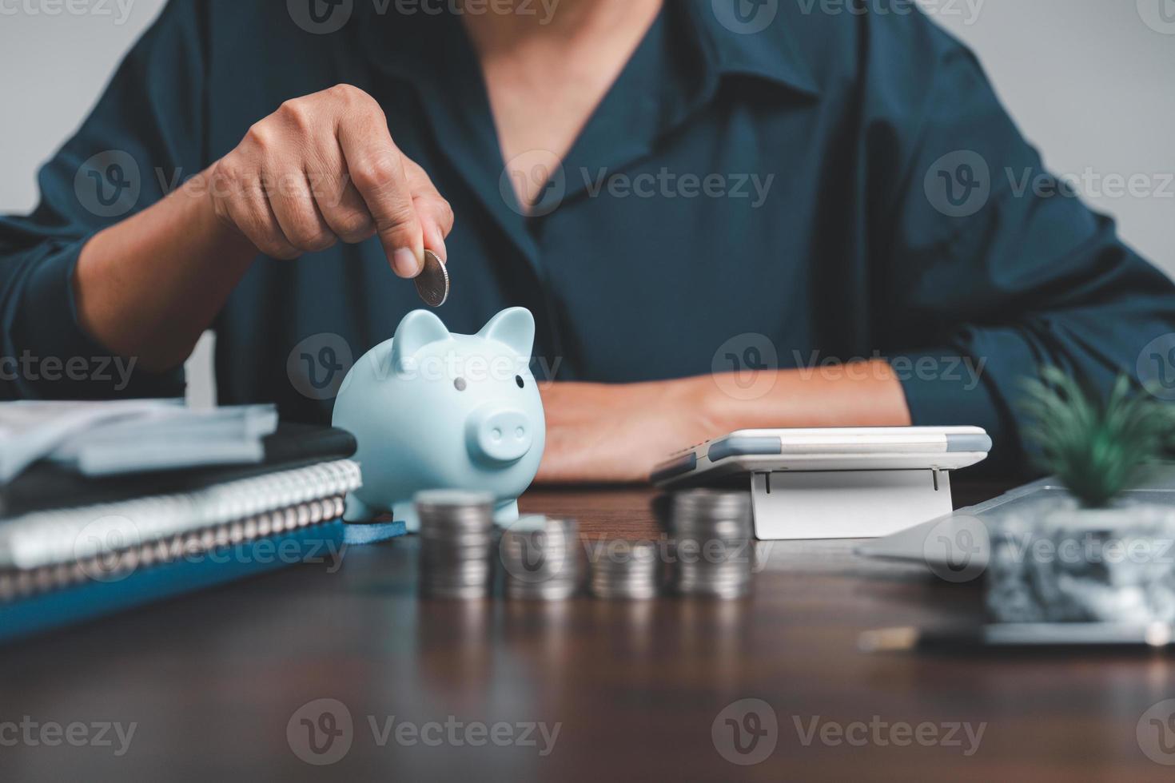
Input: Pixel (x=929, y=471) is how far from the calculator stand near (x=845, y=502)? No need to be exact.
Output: 4 cm.
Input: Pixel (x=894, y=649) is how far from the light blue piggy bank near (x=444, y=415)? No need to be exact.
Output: 25 cm.
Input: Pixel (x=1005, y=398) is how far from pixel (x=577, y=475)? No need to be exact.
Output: 29 cm.
